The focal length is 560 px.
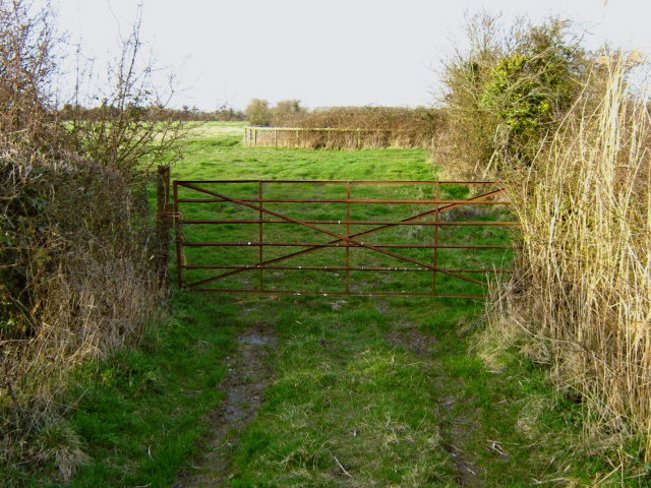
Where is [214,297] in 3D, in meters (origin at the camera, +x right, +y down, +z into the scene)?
(-1.62, 0.78, 8.23)

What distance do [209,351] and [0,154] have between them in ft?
9.58

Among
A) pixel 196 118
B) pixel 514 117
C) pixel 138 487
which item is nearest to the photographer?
pixel 138 487

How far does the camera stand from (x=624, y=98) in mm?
4867

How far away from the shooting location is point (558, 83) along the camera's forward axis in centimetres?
1402

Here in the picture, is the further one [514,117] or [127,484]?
[514,117]

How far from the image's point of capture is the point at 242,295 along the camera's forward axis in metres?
8.43

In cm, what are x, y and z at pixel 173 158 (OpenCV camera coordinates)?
(-225, -127, 837)

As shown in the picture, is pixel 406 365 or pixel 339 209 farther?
pixel 339 209

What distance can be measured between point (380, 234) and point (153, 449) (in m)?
8.02

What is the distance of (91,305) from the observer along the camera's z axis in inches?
200

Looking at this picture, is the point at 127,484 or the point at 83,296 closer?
the point at 127,484

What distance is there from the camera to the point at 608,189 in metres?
4.75

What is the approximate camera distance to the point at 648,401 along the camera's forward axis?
4.00 m

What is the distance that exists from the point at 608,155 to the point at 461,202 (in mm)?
2852

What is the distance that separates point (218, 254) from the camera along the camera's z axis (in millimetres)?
10180

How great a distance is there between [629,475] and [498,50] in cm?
1363

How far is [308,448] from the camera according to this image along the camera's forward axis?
434 cm

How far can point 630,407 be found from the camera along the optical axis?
415cm

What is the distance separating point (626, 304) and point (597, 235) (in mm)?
743

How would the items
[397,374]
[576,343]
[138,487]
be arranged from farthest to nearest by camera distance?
[397,374], [576,343], [138,487]

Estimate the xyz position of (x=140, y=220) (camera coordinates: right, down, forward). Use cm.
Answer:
(-234, -30, 716)

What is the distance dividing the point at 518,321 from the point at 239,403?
2964 mm
